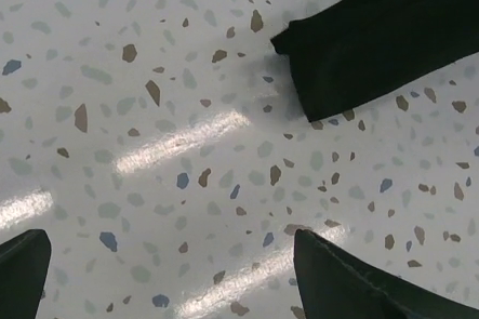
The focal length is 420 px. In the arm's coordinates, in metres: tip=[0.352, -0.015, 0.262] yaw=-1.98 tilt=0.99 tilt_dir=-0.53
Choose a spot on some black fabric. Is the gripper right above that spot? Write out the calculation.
Black fabric: at (400, 45)
Where the gripper would land: (132, 230)
Offset right in the image ≈ 0.244 m
Offset up in the image ≈ 0.172 m
Image right, in the arm's axes = (cos(yaw), sin(yaw)) = (cos(-1.98), sin(-1.98)) = (-0.398, -0.917)
Image up, in the arm's axes = (-sin(yaw), cos(yaw)) = (0.917, -0.398)
Move = offset right * image right + offset up * image up = 0.244 * (-0.398, -0.917) + 0.172 * (0.917, -0.398) = (0.061, -0.292) m
New position = tip + move = (0.352, -0.015) + (0.061, -0.292) = (0.413, -0.307) m
Length of the move = sqrt(0.061^2 + (-0.292)^2) = 0.298 m
Lined up (within 0.02 m)? 0.298 >= 0.02, so no
